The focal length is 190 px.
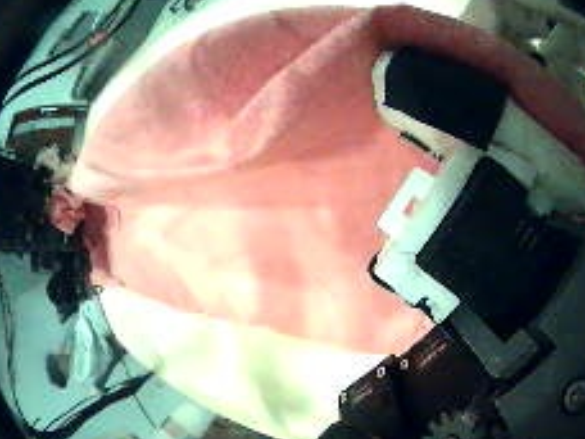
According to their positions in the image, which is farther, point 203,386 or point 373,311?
point 203,386

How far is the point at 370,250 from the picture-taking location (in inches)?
6.07

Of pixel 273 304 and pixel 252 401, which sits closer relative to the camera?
pixel 273 304

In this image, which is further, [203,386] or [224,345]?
[203,386]

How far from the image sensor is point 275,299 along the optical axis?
0.638 ft

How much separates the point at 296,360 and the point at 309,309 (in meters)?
0.081

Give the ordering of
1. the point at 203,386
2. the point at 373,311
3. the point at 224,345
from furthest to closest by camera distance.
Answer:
the point at 203,386
the point at 224,345
the point at 373,311

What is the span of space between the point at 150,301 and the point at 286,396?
28.8cm

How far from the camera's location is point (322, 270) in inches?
6.79

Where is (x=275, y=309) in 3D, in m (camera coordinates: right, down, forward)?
(-0.020, 0.096, 0.196)

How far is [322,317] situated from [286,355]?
0.080 m

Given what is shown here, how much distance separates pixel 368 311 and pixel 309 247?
0.275 ft

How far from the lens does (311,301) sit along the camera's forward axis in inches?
7.07

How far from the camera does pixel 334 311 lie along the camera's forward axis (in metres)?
0.172

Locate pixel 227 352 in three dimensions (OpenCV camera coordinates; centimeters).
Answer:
(-10.3, 18.9, 23.8)

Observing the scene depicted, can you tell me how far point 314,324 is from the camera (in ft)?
0.595

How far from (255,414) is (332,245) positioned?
361mm

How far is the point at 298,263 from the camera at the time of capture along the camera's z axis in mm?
180

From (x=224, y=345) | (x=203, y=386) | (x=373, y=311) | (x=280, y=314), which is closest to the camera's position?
(x=373, y=311)

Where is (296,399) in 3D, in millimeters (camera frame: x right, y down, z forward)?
(-5, 255, 206)

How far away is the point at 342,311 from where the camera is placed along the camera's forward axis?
0.169 m

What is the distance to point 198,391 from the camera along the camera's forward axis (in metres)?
0.302

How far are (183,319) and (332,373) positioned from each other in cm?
23.8
